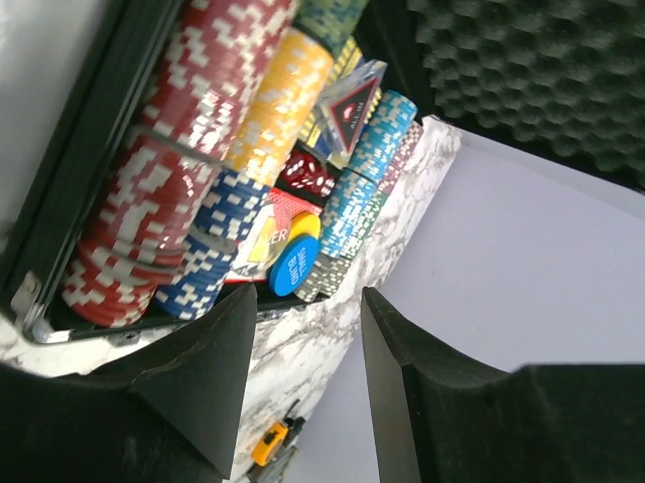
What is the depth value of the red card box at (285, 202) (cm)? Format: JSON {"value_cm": 25.6}
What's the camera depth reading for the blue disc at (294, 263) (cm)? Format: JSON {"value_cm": 28.5}
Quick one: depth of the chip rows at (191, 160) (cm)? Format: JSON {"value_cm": 14.5}
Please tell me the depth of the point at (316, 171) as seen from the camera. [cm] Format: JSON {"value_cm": 26.9}
